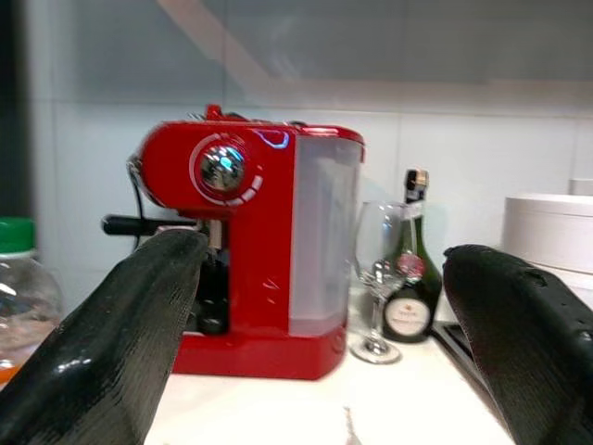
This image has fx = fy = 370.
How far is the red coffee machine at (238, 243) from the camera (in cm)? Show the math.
Real span ~ 26.8 cm
Opposite edges: (226, 374), (250, 121)
Apparent span = sqrt((250 - 226)**2 + (374 - 121)**2) = 254 px
Depth = focal length * real span / apparent span = 370 * 26.8 / 254 = 39.0 cm
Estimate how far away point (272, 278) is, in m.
0.39
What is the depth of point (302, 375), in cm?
39.8
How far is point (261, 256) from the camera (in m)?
0.39
